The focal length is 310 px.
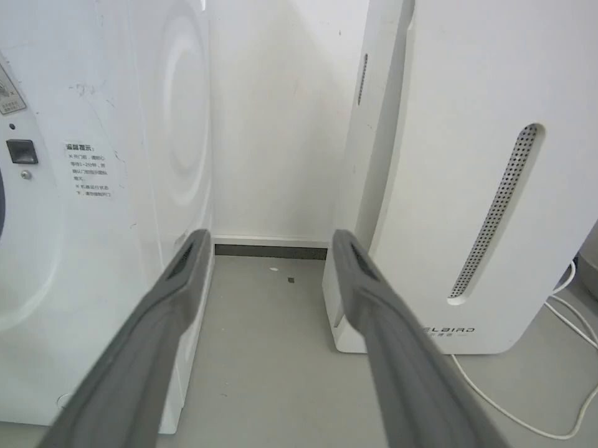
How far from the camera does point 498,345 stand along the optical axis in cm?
68.5

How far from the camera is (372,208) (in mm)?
521

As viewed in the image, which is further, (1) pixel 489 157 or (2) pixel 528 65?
(1) pixel 489 157

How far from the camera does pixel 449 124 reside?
418 mm

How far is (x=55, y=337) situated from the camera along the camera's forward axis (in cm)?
33.6

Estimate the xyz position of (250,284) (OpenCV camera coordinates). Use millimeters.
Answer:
(-135, 166, 840)

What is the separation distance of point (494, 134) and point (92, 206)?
48.5 cm

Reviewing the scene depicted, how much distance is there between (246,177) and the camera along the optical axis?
818 mm

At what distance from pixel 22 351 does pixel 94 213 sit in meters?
0.254

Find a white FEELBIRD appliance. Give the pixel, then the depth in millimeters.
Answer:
(491, 186), 467 millimeters

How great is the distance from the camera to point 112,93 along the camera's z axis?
0.705 ft

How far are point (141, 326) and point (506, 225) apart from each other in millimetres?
563

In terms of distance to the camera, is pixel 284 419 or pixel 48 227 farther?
pixel 284 419

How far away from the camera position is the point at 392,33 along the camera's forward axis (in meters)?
0.405

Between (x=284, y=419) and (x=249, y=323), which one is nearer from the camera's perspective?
(x=284, y=419)

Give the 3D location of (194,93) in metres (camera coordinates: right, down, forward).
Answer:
(-0.179, -0.226, 0.507)

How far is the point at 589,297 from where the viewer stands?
95.2cm

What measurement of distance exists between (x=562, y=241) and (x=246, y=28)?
717 mm
